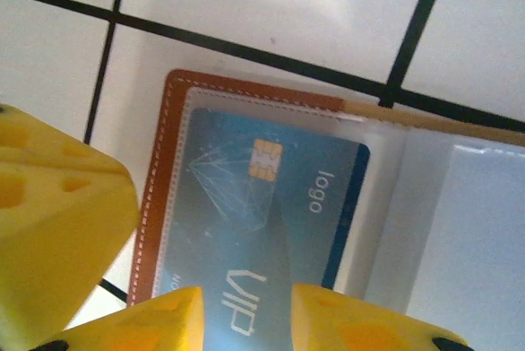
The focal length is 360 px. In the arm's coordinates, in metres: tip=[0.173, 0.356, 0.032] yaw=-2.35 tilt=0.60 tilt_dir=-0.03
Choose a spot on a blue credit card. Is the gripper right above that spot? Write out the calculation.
Blue credit card: pixel (267, 192)
Where the gripper would land: (261, 289)
Error right in the picture ≈ 0.003 m
Error up in the picture ≈ 0.028 m
Picture right, in the arm's axes = (cos(yaw), sin(yaw)) = (cos(-2.35), sin(-2.35)) = (-0.703, -0.711)
Picture up, in the arm's axes = (-sin(yaw), cos(yaw)) = (0.711, -0.703)
Move = error right × picture right + error up × picture up = 0.003 × (-0.703, -0.711) + 0.028 × (0.711, -0.703) = (0.018, -0.022) m
New position = tip + move = (0.173, 0.356) + (0.018, -0.022) = (0.191, 0.334) m
Length of the move = √(0.018² + (-0.022)²) = 0.028 m
Lined up (within 0.02 m)? 0.028 ≥ 0.02, so no
